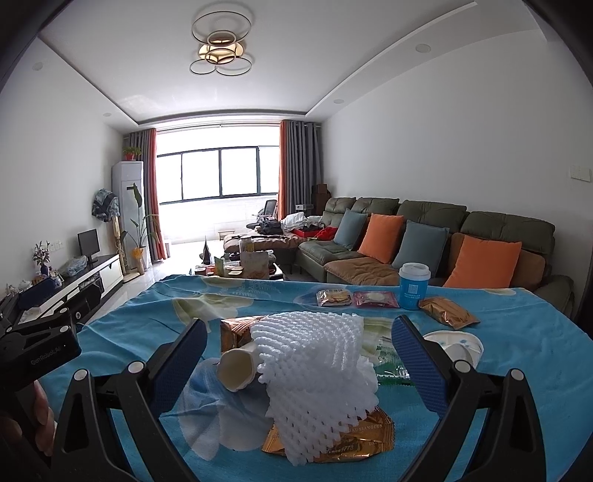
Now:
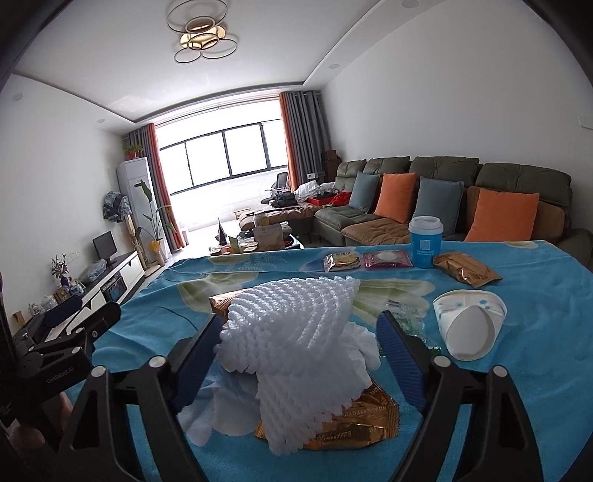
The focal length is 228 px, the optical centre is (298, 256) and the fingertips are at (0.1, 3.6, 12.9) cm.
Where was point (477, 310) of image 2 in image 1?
[459, 348]
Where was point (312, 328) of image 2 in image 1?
[339, 355]
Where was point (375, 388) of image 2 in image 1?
[374, 408]
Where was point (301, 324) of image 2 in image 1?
[329, 351]
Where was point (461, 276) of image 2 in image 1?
[444, 318]
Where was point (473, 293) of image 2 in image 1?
[455, 334]
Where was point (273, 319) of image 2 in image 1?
[314, 347]
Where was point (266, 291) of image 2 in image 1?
[289, 322]
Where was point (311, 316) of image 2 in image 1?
[336, 345]
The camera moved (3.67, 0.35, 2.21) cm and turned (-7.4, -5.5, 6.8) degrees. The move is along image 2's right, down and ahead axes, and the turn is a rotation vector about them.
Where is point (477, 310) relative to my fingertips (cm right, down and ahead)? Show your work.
Match in image 1: (459, 348)
Lens distortion: too large to triangulate
Depth ≈ 14.8 cm
Right of the camera ≈ 15.4 cm
Down from the camera ≈ 4.6 cm
Offset = (right, down, depth) − fingertips = (15.4, 4.6, 14.8) − (0.1, 3.6, 12.9) = (15.3, 1.0, 1.9) cm
Would closing now pinch that exact spot? no
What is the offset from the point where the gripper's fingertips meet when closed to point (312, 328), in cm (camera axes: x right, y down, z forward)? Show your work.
Match in image 1: (339, 355)
Lens distortion: too large to triangulate
Depth ≈ 10.9 cm
Right of the camera = (x − centre x) × depth / focal length = (312 − 298) × 10.9 / 228 = 0.7 cm
Down from the camera = (y − centre y) × depth / focal length = (328 − 256) × 10.9 / 228 = 3.4 cm
Offset = (right, down, depth) − fingertips = (0.7, 3.4, 10.9) − (0.1, 3.6, 12.9) = (0.6, -0.2, -2.0) cm
Would closing now pinch that exact spot? yes
